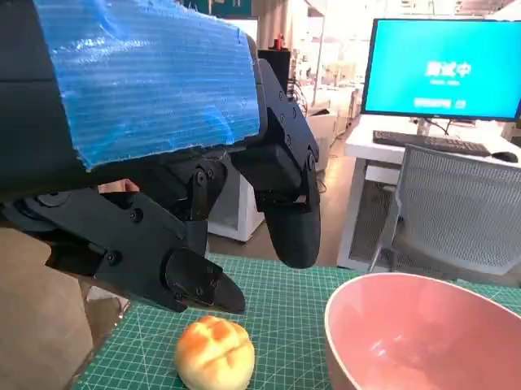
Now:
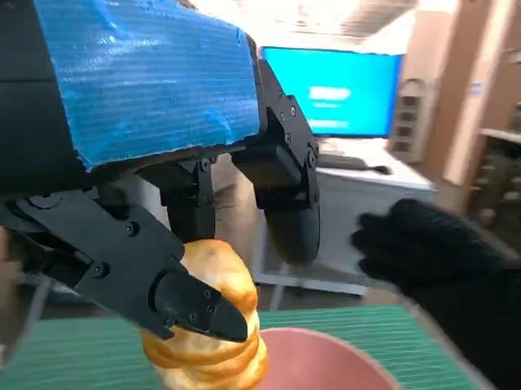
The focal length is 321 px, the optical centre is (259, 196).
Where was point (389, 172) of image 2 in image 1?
[512, 160]
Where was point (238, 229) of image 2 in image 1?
[326, 215]
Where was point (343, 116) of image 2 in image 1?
[463, 95]
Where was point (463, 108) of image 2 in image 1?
out of view
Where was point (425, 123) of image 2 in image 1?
out of view
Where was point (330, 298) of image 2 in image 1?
hidden
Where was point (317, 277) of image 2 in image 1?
[410, 271]
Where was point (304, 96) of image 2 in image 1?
[417, 72]
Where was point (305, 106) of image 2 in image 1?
[417, 84]
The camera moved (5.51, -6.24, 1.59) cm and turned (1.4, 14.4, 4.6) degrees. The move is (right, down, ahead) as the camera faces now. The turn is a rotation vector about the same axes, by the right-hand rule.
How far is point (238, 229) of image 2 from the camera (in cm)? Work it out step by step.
Same point in image 1: (326, 215)
Lens distortion: small
With the camera's turn undone = (326, 215) rotated by (-1.4, -14.4, -4.6) degrees = (246, 220)
Disparity in y = 220 - 229 = -9 px, too small to triangulate
Depth by eye ≈ 243.8 cm
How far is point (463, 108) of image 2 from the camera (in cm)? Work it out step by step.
Same point in image 1: out of view, so can't triangulate
Depth by eye ≈ 351.2 cm
